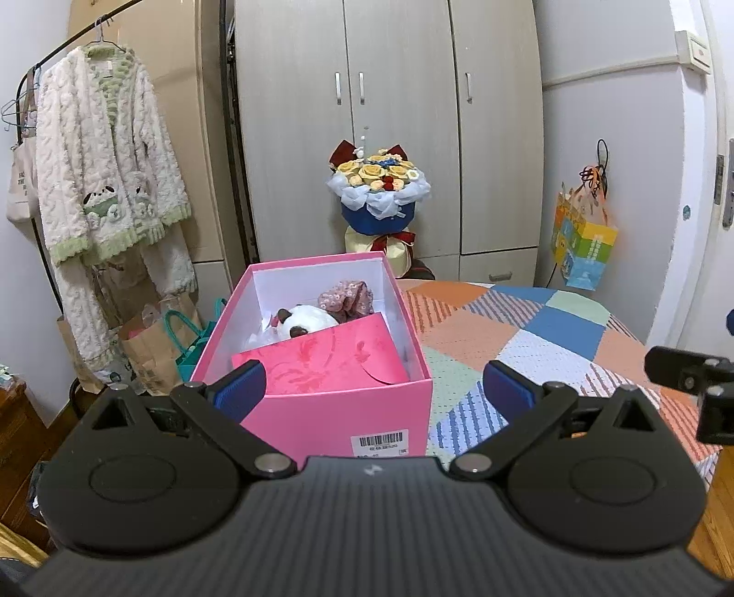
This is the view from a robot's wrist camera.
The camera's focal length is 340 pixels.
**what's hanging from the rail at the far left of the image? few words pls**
a fluffy cream cardigan or robe

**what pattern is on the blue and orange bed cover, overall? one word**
patchwork

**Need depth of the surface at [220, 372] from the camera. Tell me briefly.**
The surface at [220, 372] sits about 31.8 centimeters away.

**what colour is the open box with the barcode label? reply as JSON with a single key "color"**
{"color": "pink"}

